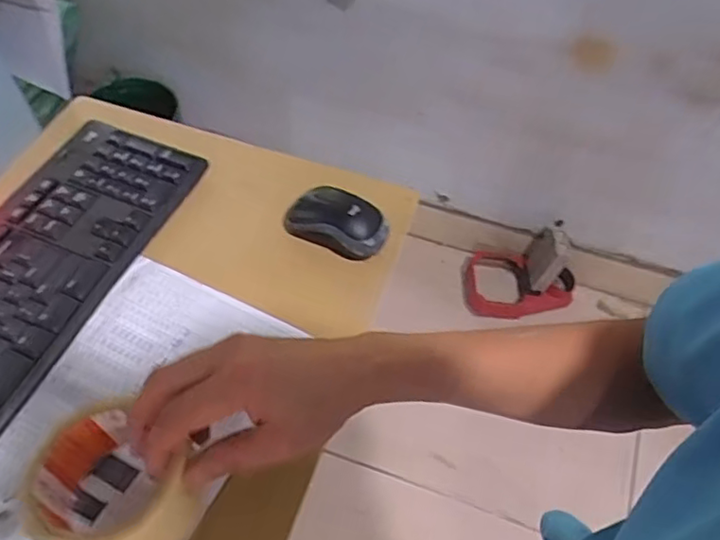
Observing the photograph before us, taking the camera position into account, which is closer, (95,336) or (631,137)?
(95,336)

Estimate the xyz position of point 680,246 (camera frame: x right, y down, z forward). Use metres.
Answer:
(0.873, -0.064, 1.649)

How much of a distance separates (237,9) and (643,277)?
1.335m

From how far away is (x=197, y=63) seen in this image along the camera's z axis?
166.0 cm

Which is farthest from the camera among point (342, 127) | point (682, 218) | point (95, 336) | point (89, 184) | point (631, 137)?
point (342, 127)

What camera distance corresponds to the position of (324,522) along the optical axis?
1469 mm

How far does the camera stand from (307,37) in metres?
1.496

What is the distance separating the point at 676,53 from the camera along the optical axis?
1186 mm

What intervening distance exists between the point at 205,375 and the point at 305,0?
125.4 centimetres

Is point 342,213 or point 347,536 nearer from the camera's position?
point 342,213

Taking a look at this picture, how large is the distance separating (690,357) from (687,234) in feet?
4.603

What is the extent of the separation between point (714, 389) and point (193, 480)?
0.325 m

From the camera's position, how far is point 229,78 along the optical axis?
5.516 feet

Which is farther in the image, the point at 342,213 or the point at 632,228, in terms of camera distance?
the point at 632,228

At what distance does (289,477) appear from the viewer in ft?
1.386

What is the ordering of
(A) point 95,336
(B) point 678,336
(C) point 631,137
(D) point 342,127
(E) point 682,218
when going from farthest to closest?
(D) point 342,127, (E) point 682,218, (C) point 631,137, (A) point 95,336, (B) point 678,336

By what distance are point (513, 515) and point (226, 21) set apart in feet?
4.618

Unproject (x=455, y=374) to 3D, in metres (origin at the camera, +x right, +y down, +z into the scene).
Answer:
(0.065, 0.072, 0.415)

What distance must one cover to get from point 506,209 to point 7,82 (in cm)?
140.3

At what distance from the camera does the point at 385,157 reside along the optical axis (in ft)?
5.909

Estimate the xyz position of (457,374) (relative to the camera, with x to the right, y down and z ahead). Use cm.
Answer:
(6.7, 7.1, 41.6)

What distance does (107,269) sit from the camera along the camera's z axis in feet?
1.706

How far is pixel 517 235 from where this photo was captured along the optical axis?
183.9 centimetres
